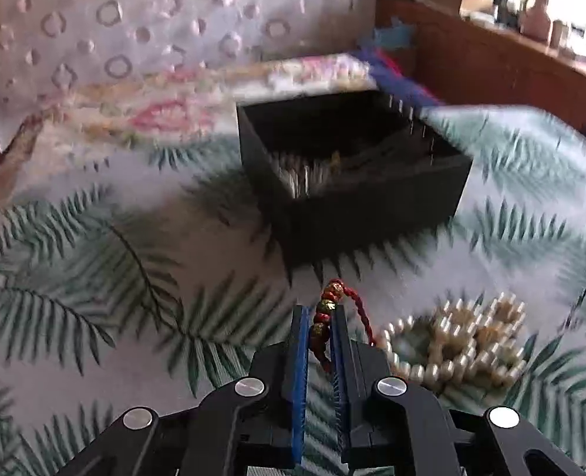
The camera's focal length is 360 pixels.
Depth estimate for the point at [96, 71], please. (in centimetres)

Approximately 164.8 cm.

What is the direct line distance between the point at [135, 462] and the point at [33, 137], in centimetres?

Approximately 120.6 cm.

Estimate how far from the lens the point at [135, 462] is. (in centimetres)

Approximately 5.6 cm.

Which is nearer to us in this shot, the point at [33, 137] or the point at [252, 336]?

The point at [252, 336].

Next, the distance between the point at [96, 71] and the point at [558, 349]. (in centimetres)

Approximately 218.6 cm.

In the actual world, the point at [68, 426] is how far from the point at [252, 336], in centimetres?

Approximately 11.6 cm.

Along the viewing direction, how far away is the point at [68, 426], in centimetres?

Approximately 14.3 cm.

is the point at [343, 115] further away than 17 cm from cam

Yes.

